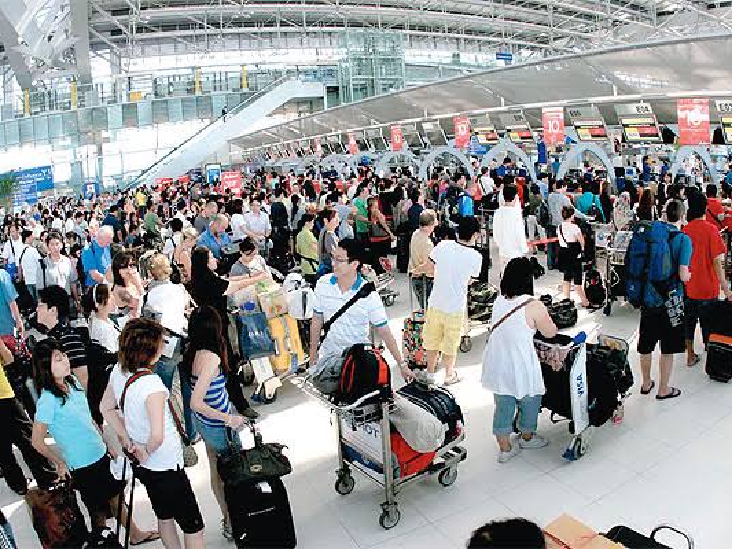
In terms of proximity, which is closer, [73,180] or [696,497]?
[696,497]

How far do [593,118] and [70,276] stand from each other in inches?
423

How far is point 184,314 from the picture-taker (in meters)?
5.74

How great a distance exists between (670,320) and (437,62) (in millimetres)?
37298

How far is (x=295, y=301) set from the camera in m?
6.04

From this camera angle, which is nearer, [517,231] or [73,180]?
[517,231]

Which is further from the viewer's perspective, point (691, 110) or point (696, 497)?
point (691, 110)

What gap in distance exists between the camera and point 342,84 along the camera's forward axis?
3137 centimetres

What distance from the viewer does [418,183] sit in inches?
661

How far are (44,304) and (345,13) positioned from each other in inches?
1513

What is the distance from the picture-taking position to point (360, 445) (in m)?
4.27

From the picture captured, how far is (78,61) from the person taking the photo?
3236 centimetres

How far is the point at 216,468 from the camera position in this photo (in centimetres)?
396

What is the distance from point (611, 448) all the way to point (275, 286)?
11.4 ft

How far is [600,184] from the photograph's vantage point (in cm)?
1202

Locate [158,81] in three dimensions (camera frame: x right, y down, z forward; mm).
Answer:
(-12321, -11475, 36713)

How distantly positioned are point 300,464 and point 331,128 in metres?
23.3

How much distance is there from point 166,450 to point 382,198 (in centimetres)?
907

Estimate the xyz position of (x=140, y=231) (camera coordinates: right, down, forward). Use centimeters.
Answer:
(-427, -82, 1173)

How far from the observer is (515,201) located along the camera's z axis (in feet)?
26.6

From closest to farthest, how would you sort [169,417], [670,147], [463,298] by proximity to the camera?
1. [169,417]
2. [463,298]
3. [670,147]

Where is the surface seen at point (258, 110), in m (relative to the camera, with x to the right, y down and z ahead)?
(-5.82, -8.93, 33.49)

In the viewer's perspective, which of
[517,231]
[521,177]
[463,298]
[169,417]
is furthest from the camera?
[521,177]
